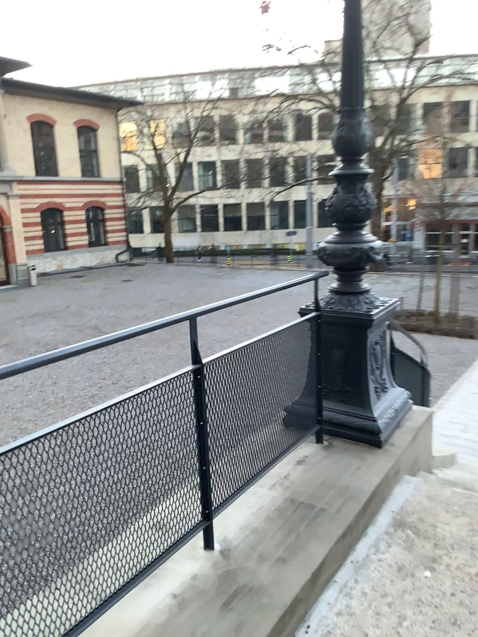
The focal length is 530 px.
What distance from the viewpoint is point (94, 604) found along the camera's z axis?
1.81m

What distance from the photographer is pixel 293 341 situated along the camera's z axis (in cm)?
274

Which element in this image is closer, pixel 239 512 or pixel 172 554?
pixel 172 554

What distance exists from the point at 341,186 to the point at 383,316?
0.90 m

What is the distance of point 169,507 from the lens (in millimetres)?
2012

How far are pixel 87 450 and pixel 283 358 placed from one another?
1.27 meters

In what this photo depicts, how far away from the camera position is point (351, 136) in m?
2.96

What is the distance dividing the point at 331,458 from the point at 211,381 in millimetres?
1094

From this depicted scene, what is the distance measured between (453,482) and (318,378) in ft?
3.08

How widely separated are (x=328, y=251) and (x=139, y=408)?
5.42 ft

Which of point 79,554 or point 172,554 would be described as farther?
point 172,554

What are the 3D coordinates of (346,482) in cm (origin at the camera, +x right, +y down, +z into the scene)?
(54, 86, 264)

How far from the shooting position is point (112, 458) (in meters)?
1.71

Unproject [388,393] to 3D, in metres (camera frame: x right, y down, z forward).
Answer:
(0.96, 0.52, 3.37)

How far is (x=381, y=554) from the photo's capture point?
7.66 ft

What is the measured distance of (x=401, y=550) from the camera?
2365 millimetres

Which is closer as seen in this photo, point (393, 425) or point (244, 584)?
point (244, 584)

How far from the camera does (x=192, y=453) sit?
82.0 inches

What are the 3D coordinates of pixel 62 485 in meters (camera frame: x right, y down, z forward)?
(-0.52, 0.51, 1.55)

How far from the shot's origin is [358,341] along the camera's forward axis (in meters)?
3.10

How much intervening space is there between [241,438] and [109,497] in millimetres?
797

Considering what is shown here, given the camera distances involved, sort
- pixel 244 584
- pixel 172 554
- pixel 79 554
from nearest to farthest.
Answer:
pixel 79 554, pixel 244 584, pixel 172 554

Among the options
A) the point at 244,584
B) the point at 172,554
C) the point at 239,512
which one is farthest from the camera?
the point at 239,512
